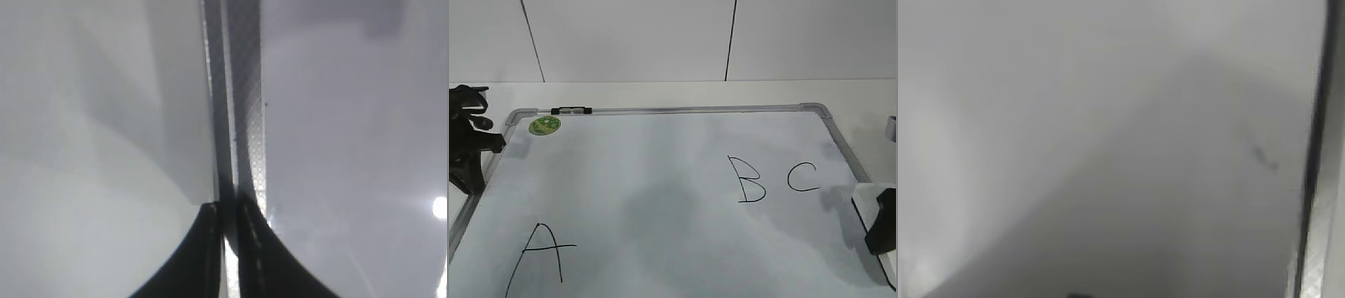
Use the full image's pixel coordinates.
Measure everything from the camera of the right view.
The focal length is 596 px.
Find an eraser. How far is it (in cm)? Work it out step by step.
Position in the image: (1099, 184)
Edges: (898, 231), (1296, 231)
Span in the image = 1296 − 898 = 398 px
Actual span ≈ 5.9 cm
Distance from the camera = focal length × actual span / span in the image = 596 × 5.9 / 398 = 8.8 cm
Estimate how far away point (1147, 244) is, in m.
0.09
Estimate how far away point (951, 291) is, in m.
0.09
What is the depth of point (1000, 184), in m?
0.09
